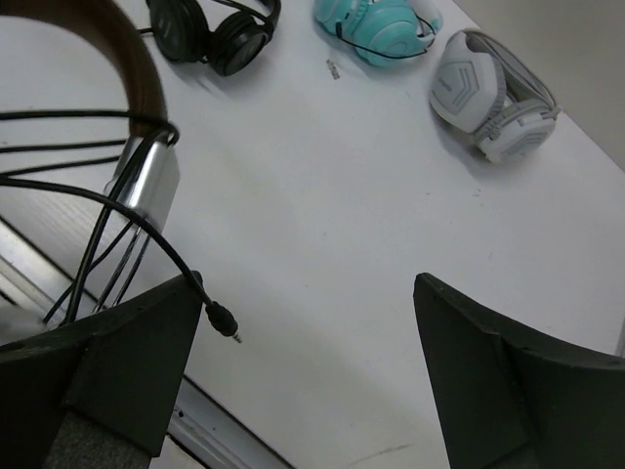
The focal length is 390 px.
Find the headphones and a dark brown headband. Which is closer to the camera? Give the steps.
Headphones: at (484, 92), depth: about 46.0 cm
Dark brown headband: at (96, 20), depth: about 14.1 cm
Compare the depths: 14.1 < 46.0
Closer: dark brown headband
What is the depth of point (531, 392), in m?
0.066
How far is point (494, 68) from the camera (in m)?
0.469
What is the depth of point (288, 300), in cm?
38.5
